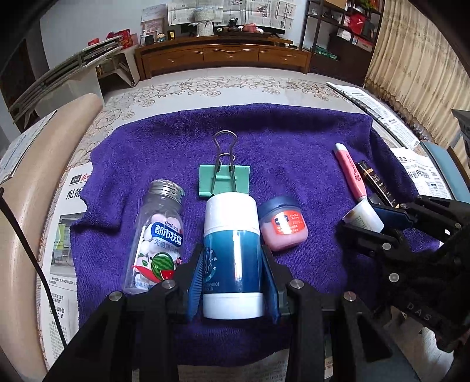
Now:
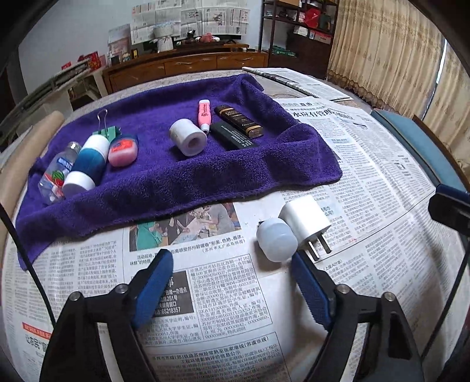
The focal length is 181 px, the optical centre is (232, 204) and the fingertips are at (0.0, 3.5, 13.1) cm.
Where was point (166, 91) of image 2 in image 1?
[296, 116]
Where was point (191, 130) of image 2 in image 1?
[378, 219]
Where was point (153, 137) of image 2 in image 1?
[306, 198]
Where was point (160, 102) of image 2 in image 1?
[280, 125]
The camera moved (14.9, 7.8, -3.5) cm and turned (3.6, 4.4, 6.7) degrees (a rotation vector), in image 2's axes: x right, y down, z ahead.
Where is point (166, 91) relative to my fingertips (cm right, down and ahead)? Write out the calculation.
In image 1: (296, 116)
Lens distortion: too large to triangulate
Depth by eye ≈ 23.0 cm
Right of the camera ≈ -10.2 cm
Down from the camera ≈ -17.8 cm
Offset = (right, down, depth) - fingertips = (-10.2, -17.8, 23.0) - (0.0, 3.5, 13.1) = (-10.2, -21.3, 9.9) cm
If I closed now, would that point be between the fingertips? no
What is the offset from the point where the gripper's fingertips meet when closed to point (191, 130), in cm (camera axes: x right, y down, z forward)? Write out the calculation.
In image 1: (378, 219)
Lens distortion: too large to triangulate
Depth by eye ≈ 15.4 cm
Right of the camera ≈ -3.7 cm
Down from the camera ≈ -6.9 cm
Offset = (right, down, depth) - fingertips = (-3.7, -6.9, 15.4) - (0.0, 3.5, 13.1) = (-3.7, -10.4, 2.3) cm
If I closed now, would that point be between the fingertips? no
